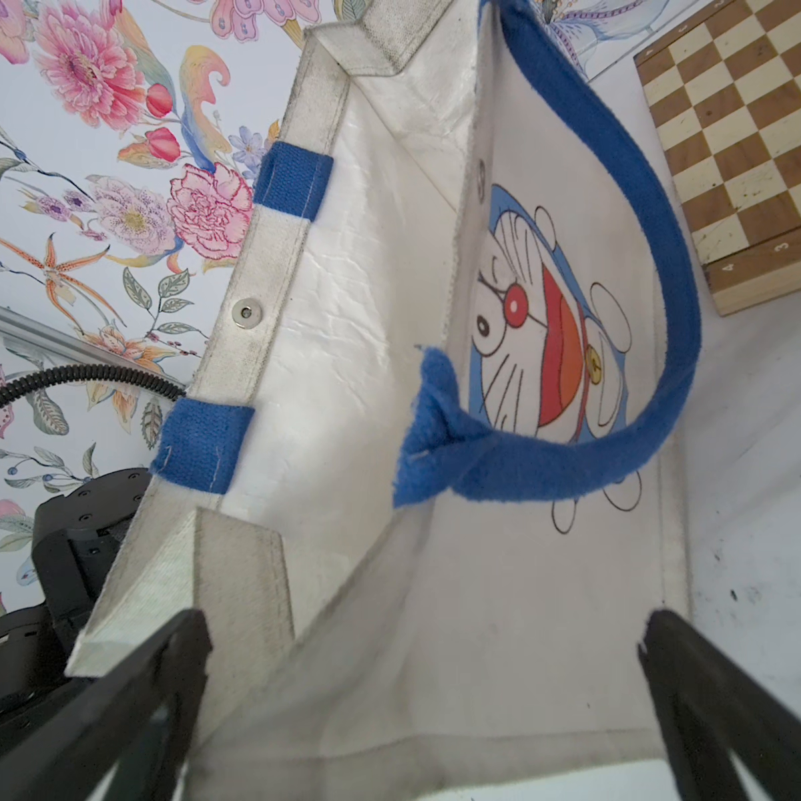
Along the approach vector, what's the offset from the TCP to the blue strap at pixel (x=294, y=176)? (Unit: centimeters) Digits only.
21.4
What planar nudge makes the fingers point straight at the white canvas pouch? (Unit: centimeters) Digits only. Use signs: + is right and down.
(2.8, -5.6)
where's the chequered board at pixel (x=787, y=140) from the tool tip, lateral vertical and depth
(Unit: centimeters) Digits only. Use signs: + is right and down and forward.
(21.4, -9.0, 23.7)
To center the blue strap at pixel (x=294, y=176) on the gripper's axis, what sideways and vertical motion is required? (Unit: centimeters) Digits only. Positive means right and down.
(-7.6, -7.3)
